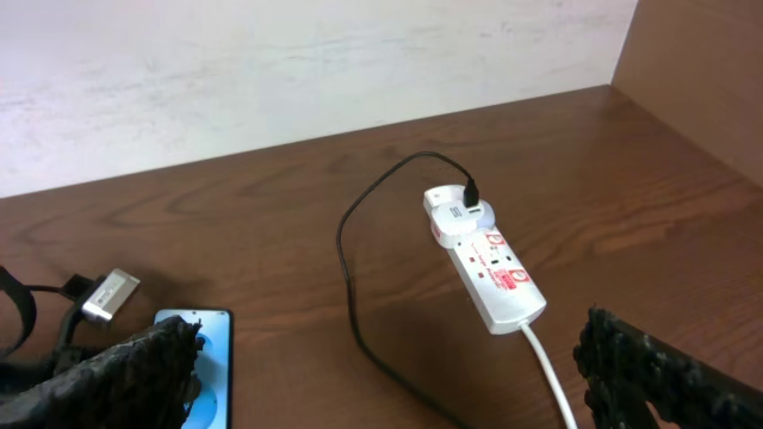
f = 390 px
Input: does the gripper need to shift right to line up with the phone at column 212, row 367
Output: No
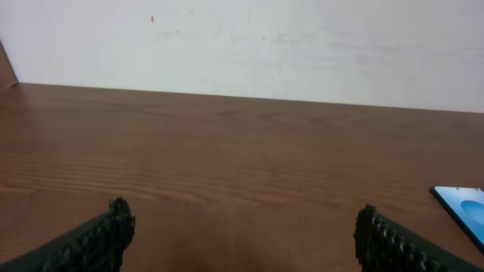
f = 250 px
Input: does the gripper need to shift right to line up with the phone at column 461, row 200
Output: Yes
